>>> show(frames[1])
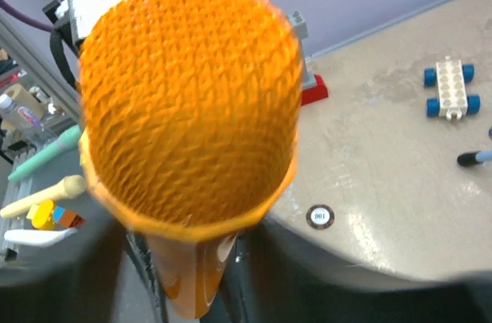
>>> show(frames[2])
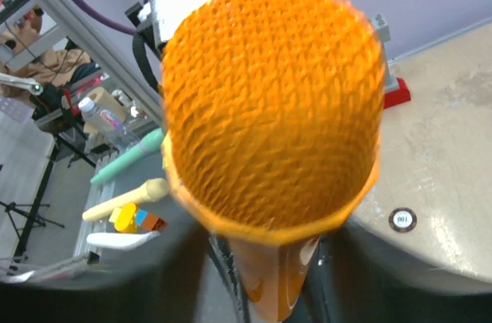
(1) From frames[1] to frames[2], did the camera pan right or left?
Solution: left
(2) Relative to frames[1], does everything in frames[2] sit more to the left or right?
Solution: right
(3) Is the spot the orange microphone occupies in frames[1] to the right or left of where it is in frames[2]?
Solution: left
